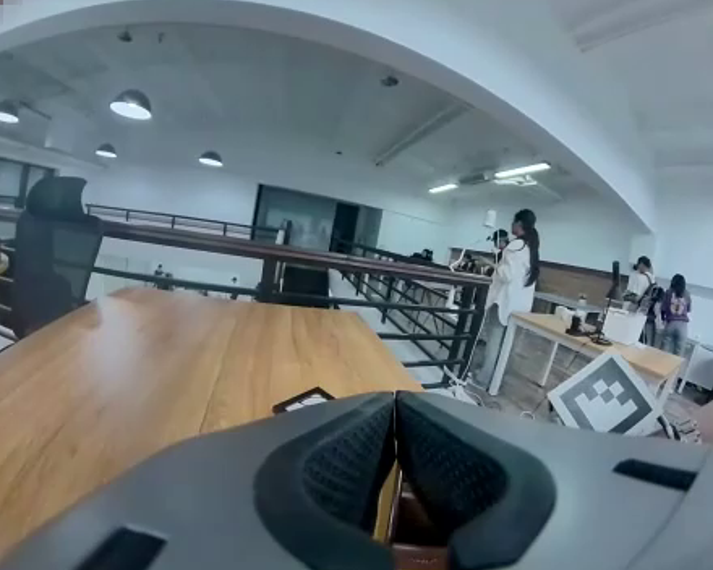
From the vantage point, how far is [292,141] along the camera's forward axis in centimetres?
532.5

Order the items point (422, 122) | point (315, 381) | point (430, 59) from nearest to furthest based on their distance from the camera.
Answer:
point (315, 381)
point (430, 59)
point (422, 122)

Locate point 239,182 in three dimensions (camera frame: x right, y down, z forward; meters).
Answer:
(-2.853, -2.408, 5.439)

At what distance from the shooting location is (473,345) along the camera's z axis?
151.5 centimetres

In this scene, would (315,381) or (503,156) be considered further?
(503,156)

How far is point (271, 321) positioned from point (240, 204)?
5674mm

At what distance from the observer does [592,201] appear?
10.264 feet

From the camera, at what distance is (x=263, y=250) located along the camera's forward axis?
3.668ft

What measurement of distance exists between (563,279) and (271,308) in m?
5.004

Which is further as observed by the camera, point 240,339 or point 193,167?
point 193,167

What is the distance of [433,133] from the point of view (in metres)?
4.112

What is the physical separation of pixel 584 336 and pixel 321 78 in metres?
4.642

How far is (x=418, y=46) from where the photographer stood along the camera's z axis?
99.7cm

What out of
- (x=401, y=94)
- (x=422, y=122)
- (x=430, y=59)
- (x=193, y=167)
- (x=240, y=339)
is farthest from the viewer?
(x=193, y=167)

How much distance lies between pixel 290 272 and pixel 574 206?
6.662m

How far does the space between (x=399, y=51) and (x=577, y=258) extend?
14.946 feet

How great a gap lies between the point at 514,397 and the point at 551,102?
8.407 ft

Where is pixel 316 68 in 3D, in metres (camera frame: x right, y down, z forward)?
(-0.704, -3.217, 2.963)

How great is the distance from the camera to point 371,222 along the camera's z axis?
5.970 m

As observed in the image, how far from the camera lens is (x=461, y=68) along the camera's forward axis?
3.519 ft

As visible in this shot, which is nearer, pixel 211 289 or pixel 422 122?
pixel 211 289

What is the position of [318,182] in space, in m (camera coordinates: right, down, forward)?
(-0.937, -2.412, 5.551)

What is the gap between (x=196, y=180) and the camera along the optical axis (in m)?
5.253
